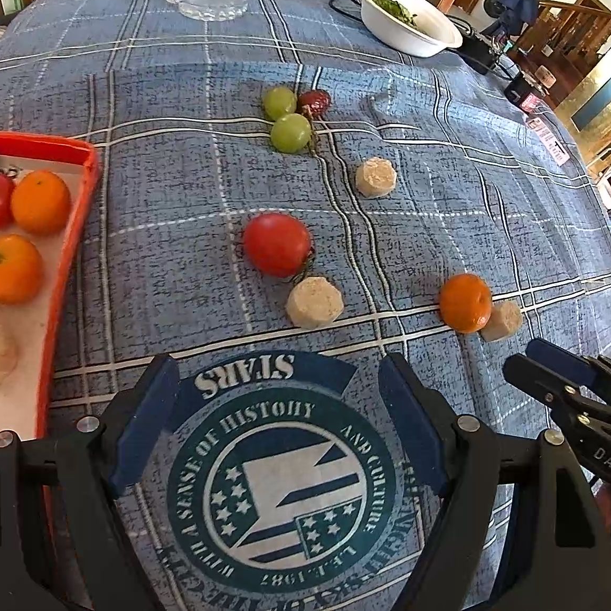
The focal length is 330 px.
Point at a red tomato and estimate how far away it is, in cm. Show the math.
Position in the image: (278, 242)
Edge pixels: (243, 233), (308, 255)
Size in pixels = sqrt((308 - 243)^2 + (255 - 233)^2) = 69 px
True size: about 3.4 cm
Distance from the camera = focal length * true size / size in pixels = 330 * 3.4 / 69 = 16.3 cm
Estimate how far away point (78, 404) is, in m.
0.13
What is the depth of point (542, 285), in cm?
22.3
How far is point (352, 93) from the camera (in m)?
0.24
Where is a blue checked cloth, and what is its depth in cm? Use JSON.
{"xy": [163, 90], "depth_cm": 20.3}
